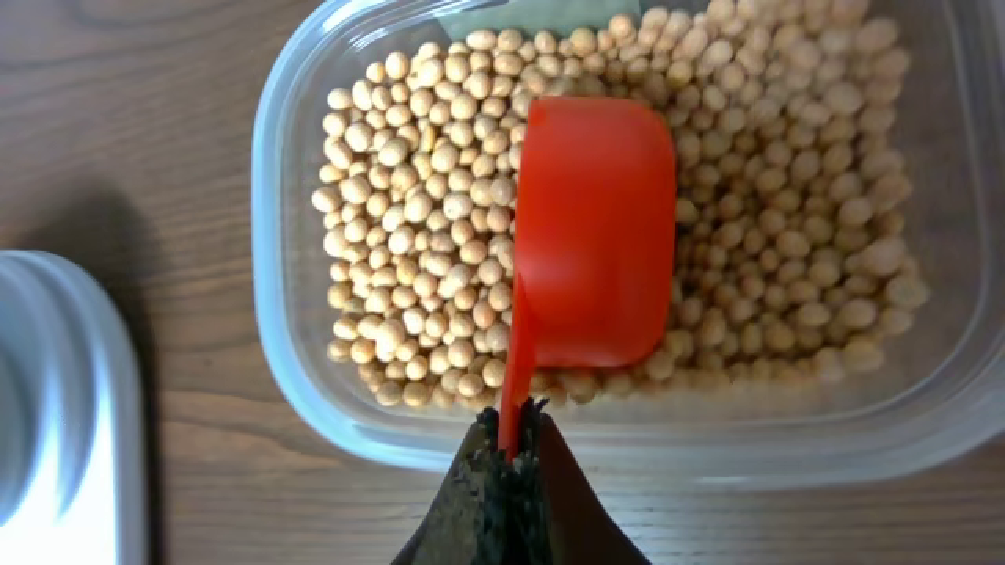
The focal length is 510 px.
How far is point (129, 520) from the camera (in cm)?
21.7
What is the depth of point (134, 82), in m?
0.254
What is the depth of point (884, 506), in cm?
14.2
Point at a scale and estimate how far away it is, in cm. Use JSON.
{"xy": [71, 405], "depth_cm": 20.8}
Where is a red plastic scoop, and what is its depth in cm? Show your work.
Position in the image: (599, 170)
Edge pixels: (516, 275), (669, 287)
Apparent span = √((669 − 516)² + (287 − 275)²) = 153 px
Physical span ≈ 3.2 cm
Distance from the camera = focal length × physical span ÷ apparent span = 510 × 3.2 ÷ 153 = 10.7 cm
